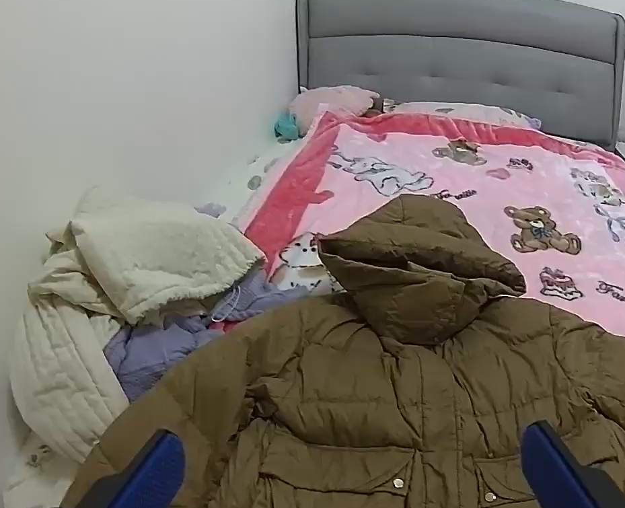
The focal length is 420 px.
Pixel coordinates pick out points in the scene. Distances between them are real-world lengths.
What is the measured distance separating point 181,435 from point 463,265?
504mm

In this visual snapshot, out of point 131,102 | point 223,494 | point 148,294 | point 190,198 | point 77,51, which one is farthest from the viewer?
point 190,198

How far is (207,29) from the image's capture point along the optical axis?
45.30 inches

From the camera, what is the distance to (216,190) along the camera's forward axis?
4.480 ft

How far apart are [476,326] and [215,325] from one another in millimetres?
460

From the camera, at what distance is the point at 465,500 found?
15.91 inches

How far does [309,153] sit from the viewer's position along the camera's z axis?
1.373 meters

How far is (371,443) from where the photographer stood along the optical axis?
1.544 ft

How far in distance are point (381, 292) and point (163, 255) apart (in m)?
0.364

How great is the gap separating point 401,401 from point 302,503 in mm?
183

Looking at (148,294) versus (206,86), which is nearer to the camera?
(148,294)

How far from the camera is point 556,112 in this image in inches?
62.73

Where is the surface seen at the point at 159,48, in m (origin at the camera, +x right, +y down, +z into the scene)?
(-0.414, -0.557, 0.960)

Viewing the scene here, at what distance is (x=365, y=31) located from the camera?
1780mm

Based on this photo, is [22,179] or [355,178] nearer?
[22,179]

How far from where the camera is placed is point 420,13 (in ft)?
5.438

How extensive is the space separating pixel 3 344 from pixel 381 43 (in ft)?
6.121

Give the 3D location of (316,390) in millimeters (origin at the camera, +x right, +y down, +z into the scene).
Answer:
(4, 179, 526)

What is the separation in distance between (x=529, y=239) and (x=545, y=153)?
0.633 meters

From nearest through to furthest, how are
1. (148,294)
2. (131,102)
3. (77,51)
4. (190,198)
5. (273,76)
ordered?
1. (148,294)
2. (77,51)
3. (131,102)
4. (190,198)
5. (273,76)

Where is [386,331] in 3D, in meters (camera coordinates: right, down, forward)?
(0.115, 0.120, 0.631)

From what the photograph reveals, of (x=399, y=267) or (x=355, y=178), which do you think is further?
(x=355, y=178)

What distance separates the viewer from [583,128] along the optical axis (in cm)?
157.0
